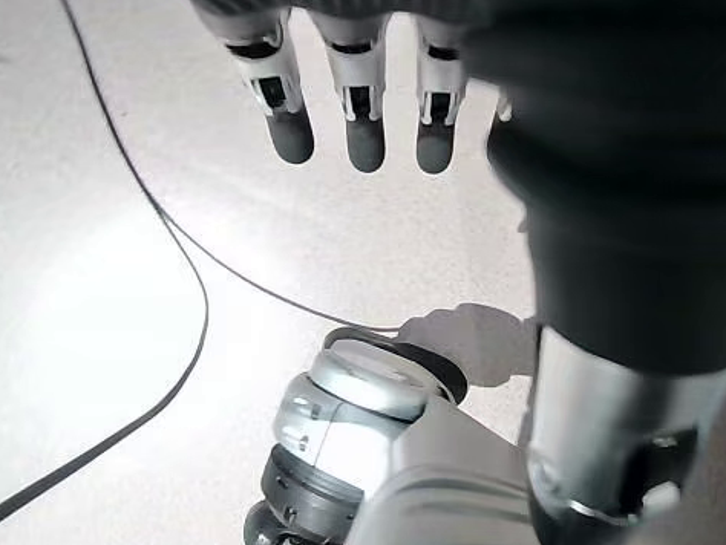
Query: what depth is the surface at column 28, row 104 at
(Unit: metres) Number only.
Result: 0.672
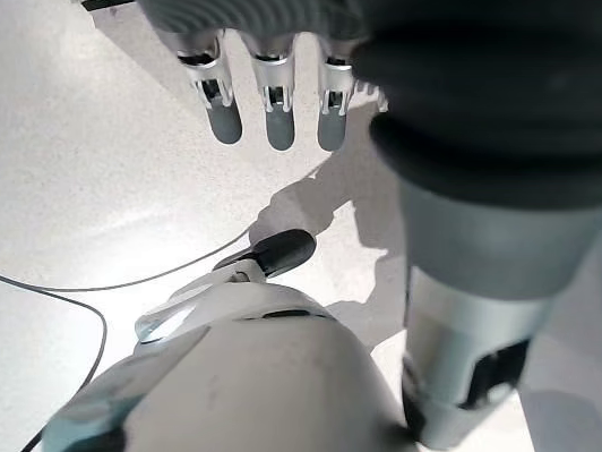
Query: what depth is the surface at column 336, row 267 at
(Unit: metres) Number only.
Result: 0.668
